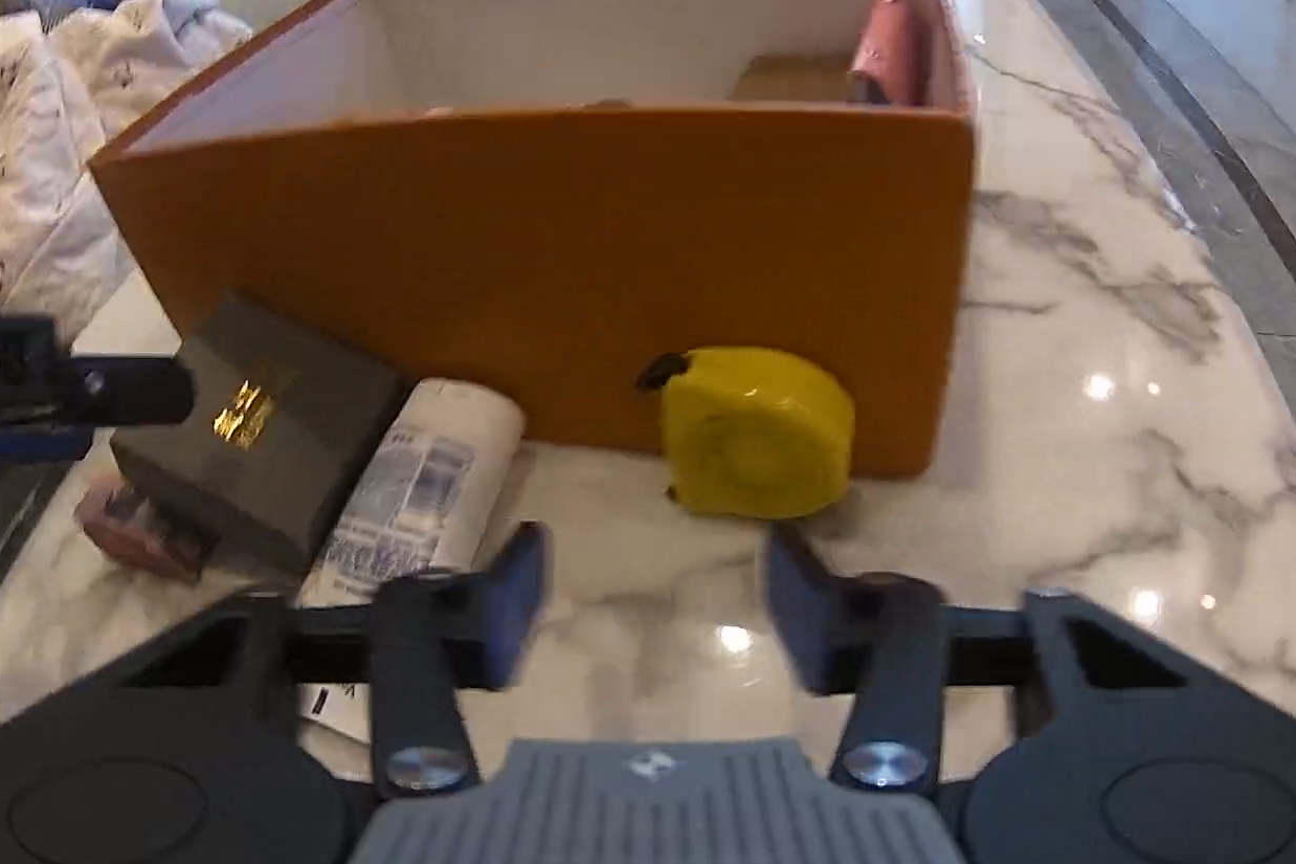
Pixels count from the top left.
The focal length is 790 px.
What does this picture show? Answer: It shows a gripper facing a yellow tape measure, a dark grey box and a white labelled cylindrical item in front of an open orange-brown box on a marble-look surface.
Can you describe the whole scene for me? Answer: A gripper reaches over a glossy white marble-look surface with grey veins. A large open orange-brown box with a pale interior stands at the back, with a yellow tape measure in front of its right side. To the left are a dark grey box with a shiny gold mark, a white cylindrical item with a printed label and a small reddish object, with pale fabric behind them.
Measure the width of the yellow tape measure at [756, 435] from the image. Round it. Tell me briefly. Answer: I'd say 2 in.
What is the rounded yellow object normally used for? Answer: Measuring lengths
